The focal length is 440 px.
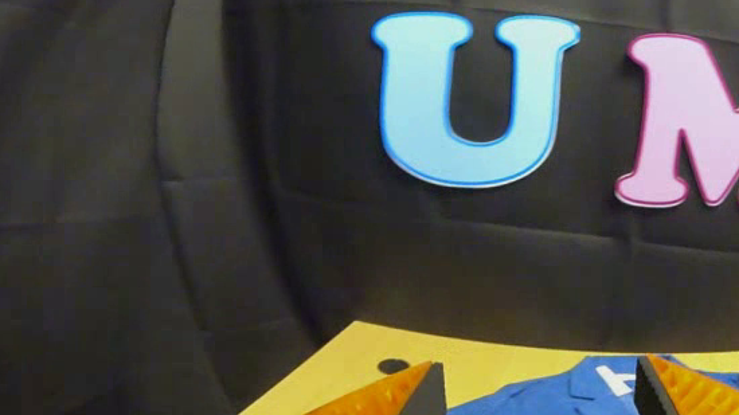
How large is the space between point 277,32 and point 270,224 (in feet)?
1.374

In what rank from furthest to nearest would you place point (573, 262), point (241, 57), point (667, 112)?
point (241, 57)
point (573, 262)
point (667, 112)

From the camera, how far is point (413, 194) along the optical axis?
2.382ft

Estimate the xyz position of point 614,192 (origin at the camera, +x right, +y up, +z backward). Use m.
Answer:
(0.373, 0.024, -0.580)

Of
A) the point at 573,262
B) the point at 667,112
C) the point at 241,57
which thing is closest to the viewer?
the point at 667,112

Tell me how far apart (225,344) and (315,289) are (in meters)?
0.284

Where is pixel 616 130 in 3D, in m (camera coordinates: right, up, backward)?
(0.366, 0.133, -0.558)

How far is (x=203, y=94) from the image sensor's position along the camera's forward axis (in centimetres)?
82.4

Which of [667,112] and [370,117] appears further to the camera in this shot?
[370,117]

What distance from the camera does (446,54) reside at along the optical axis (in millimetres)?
641

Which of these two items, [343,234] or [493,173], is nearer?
[493,173]

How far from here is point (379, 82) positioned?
70.1cm

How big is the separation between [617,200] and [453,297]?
350 mm

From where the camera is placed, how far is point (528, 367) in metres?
0.658

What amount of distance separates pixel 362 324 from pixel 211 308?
0.343 m

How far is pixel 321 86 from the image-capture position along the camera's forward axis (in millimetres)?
747

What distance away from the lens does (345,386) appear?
0.630m

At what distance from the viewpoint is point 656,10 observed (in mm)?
482

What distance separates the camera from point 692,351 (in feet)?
1.921

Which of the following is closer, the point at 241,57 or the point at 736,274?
the point at 736,274

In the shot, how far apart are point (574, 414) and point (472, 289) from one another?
0.312 metres

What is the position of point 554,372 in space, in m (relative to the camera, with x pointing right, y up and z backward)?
(0.283, -0.323, -0.624)

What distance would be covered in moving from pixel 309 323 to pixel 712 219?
32.54 inches
